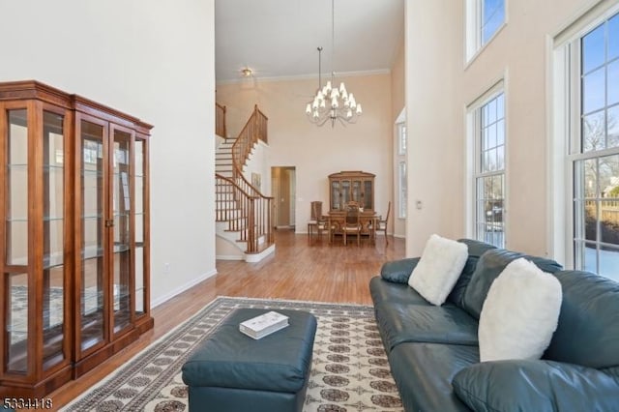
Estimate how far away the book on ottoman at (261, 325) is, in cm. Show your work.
Edges: (242, 333), (287, 316)
Actual span ≈ 27.7 cm
Span in the image = √((287 − 242)² + (333 − 316)²) = 48 px
Focal length ≈ 310 px
Depth = focal length × actual span / span in the image = 310 × 27.7 / 48 = 178.9 cm
